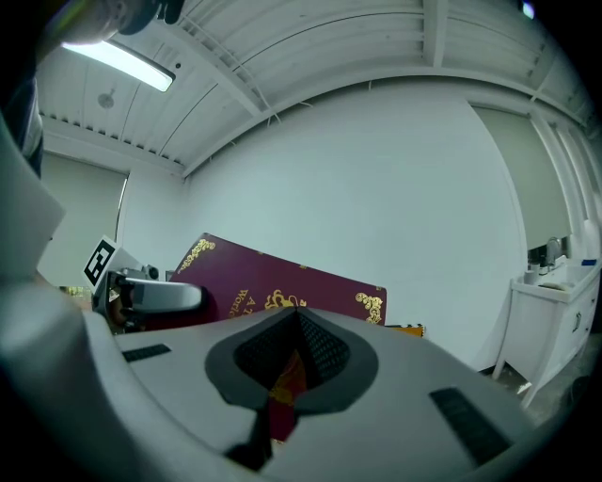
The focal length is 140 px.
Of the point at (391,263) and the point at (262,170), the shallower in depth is the point at (391,263).
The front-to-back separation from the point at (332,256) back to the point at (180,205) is 1.15 metres.
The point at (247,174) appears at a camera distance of 1.49 metres.
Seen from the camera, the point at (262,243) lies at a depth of 1.29 metres.
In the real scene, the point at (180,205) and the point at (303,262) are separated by 2.61 metres, point to point.
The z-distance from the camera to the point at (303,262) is 1.09 metres.
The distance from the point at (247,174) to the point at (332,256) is 1.30 metres.
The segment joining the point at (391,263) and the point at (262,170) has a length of 1.44 metres.
